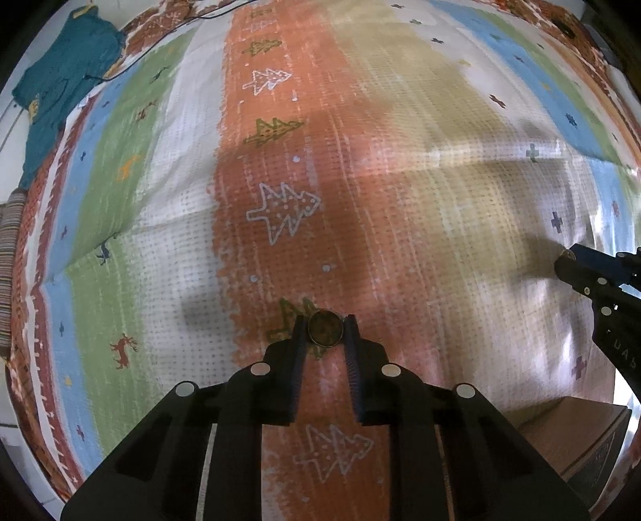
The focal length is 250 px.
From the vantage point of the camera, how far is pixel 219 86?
167 millimetres

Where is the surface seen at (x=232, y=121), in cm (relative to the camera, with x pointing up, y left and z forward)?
(10.9, 7.0, 15.5)

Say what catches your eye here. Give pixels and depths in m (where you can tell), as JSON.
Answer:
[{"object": "bangle", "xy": [325, 334]}, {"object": "striped bedspread", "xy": [401, 200], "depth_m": 0.132}, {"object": "blanket", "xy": [421, 200], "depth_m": 0.131}]

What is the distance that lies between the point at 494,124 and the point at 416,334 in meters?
0.166

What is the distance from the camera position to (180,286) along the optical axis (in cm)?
12.8

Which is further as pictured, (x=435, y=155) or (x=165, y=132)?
(x=165, y=132)

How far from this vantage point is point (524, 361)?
107mm

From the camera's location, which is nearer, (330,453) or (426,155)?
(330,453)

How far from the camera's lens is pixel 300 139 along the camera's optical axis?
142 millimetres

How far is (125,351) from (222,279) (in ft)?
0.329

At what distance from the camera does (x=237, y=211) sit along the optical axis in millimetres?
136

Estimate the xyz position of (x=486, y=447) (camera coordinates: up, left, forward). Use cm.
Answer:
(-4.6, -4.1, 3.9)

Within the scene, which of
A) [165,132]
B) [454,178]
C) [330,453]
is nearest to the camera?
[330,453]

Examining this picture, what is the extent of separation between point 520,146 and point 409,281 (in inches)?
5.67

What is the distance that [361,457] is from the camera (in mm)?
101

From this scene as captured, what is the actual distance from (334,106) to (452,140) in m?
0.085

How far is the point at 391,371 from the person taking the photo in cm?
7.3

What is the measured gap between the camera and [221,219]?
0.135m
